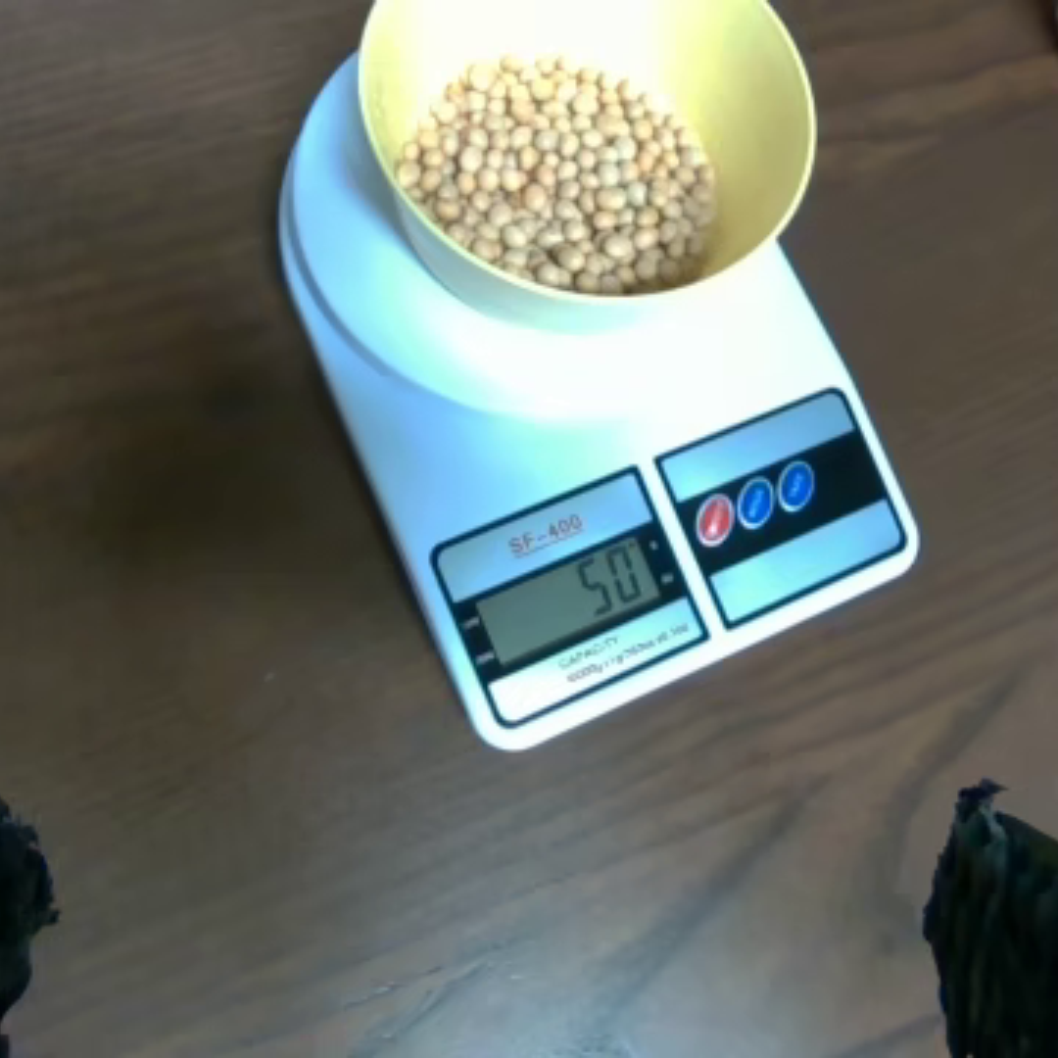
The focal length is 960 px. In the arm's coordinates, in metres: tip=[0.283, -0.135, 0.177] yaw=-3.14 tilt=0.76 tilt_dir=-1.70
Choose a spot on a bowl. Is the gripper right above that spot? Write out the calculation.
Bowl: at (706, 54)
Going straight down, the gripper lands at: (408, 838)
Error right in the picture ~ 0.074 m
Error up in the picture ~ 0.216 m
Picture right, in the arm's axes = (cos(yaw), sin(yaw)) = (cos(-3.14), sin(-3.14)) = (-1.000, -0.002)
Picture up, in the arm's axes = (-sin(yaw), cos(yaw)) = (0.002, -1.000)
Move = error right * picture right + error up * picture up = 0.074 * (-1.000, -0.002) + 0.216 * (0.002, -1.000) = (-0.074, -0.216) m
Target = tip + move = (0.283, -0.135) + (-0.074, -0.216) = (0.209, -0.351) m
Distance to move = sqrt((-0.074)**2 + (-0.216)**2) = 0.228 m
Lined up (within 0.02 m)? 0.228 >= 0.02, so no
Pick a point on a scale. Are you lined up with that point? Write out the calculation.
Scale: at (636, 483)
Going straight down, the gripper lands at: (408, 838)
Error right in the picture ~ 0.062 m
Error up in the picture ~ 0.100 m
Picture right, in the arm's axes = (cos(yaw), sin(yaw)) = (cos(-3.14), sin(-3.14)) = (-1.000, -0.002)
Picture up, in the arm's axes = (-sin(yaw), cos(yaw)) = (0.002, -1.000)
Move = error right * picture right + error up * picture up = 0.062 * (-1.000, -0.002) + 0.100 * (0.002, -1.000) = (-0.062, -0.100) m
Target = tip + move = (0.283, -0.135) + (-0.062, -0.100) = (0.221, -0.235) m
Distance to move = sqrt((-0.062)**2 + (-0.100)**2) = 0.118 m
Lined up (within 0.02 m)? 0.118 >= 0.02, so no
